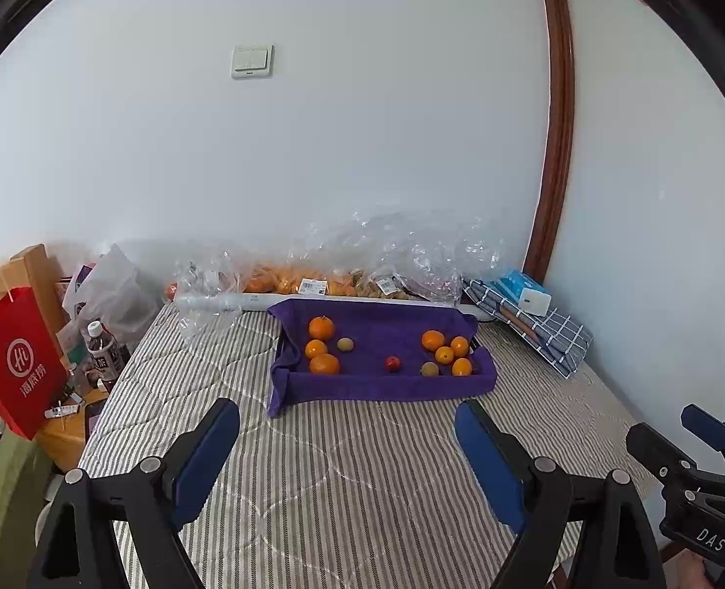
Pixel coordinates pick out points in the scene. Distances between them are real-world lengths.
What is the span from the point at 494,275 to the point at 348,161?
388mm

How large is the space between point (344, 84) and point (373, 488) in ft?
2.358

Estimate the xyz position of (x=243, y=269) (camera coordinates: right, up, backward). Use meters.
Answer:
(-0.233, 0.052, -0.562)

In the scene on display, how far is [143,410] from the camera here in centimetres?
30.4

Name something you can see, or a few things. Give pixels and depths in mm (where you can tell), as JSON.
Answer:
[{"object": "purple towel", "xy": [382, 377]}, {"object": "labels", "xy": [313, 286], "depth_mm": 621}]

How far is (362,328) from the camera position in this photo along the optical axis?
54.1 cm

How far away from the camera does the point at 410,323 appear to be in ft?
1.855

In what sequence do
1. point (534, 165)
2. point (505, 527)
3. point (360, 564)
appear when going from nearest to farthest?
point (360, 564) < point (505, 527) < point (534, 165)

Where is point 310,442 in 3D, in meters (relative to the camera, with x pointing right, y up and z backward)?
(-0.060, -0.172, -0.319)

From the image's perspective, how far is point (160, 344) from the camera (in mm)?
431

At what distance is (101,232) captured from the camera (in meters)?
0.546

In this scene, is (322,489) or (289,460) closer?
(322,489)

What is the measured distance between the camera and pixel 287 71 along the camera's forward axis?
0.506m

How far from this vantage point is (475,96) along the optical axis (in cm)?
59.4

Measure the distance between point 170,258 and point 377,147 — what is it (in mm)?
551

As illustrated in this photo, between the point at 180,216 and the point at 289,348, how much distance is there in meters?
0.431

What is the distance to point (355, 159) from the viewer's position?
62.4 centimetres

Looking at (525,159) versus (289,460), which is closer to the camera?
(289,460)
